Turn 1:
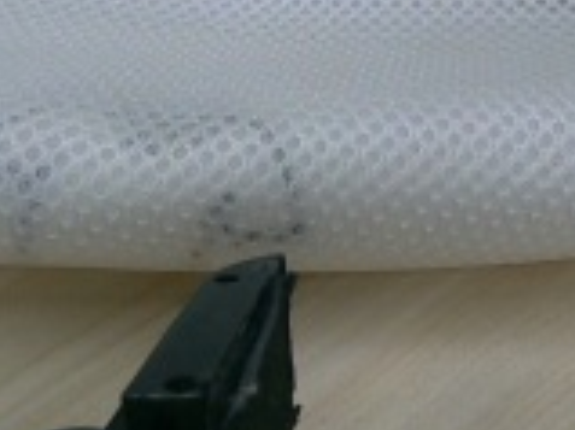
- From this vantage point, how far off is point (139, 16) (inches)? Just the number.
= 8.1
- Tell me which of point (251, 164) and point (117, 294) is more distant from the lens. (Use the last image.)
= point (117, 294)
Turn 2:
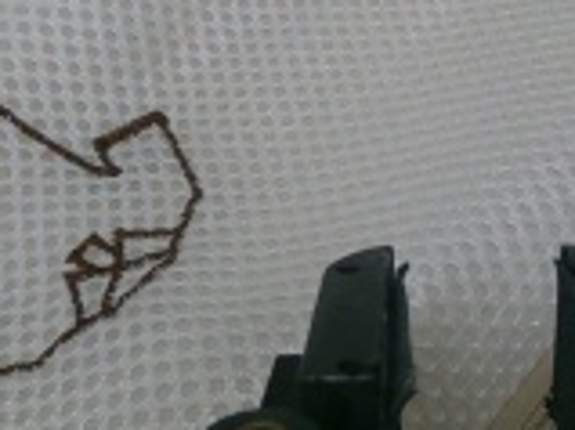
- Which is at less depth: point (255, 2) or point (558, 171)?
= point (558, 171)
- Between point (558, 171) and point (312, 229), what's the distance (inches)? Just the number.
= 2.0
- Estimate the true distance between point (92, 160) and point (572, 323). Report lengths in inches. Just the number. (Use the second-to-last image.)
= 4.0
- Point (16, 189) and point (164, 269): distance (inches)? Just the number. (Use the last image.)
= 1.3
